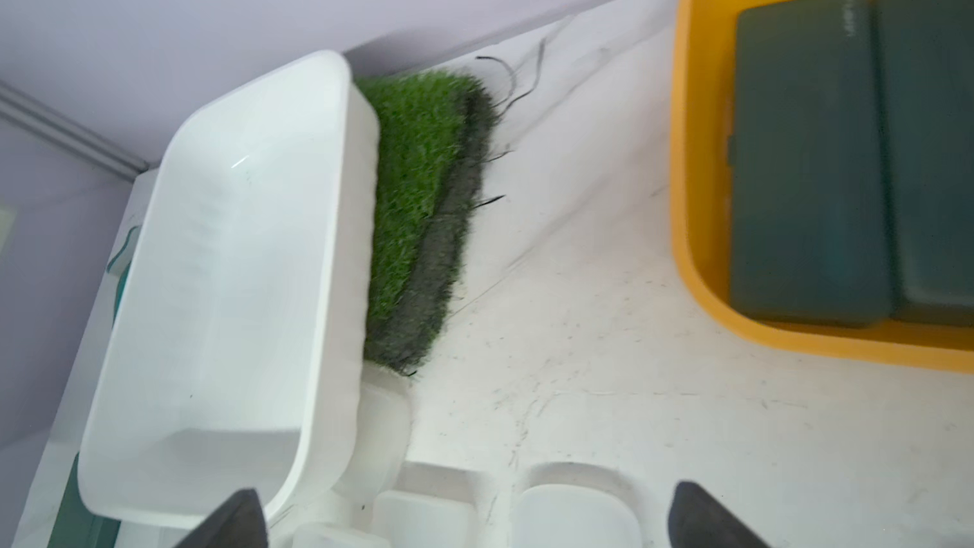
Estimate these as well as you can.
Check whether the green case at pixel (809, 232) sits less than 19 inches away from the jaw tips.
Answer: Yes.
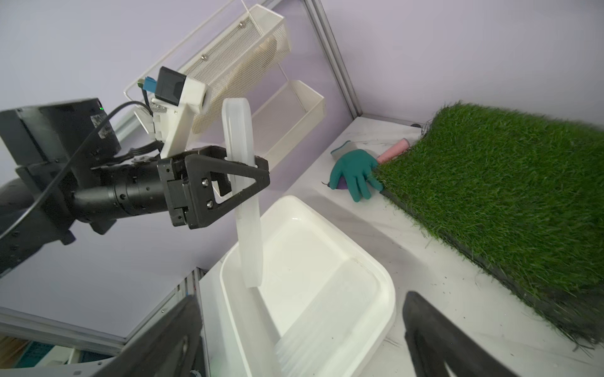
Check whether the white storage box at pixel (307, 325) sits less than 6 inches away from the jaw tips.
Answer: No.
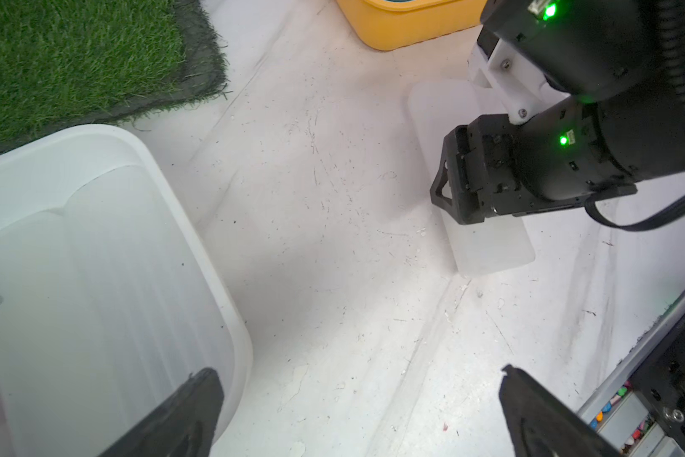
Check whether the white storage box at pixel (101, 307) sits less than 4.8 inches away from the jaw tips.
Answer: No.
